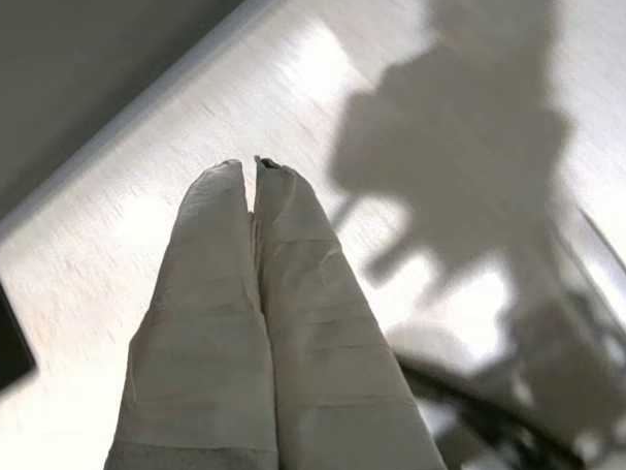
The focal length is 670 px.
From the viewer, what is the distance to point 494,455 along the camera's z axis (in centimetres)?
42.0

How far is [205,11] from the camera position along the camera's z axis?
40.6 centimetres

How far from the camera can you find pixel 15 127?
391mm

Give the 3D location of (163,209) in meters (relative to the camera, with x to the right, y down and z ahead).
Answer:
(-0.106, -0.018, 0.463)

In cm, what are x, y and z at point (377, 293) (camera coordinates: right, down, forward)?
(3.7, 3.6, 42.4)

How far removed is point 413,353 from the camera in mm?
426

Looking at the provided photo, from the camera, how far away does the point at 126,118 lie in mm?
464

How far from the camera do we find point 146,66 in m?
0.427

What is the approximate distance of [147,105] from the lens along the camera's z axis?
1.515 feet

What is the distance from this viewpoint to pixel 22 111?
1.245 feet

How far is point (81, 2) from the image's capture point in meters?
0.327
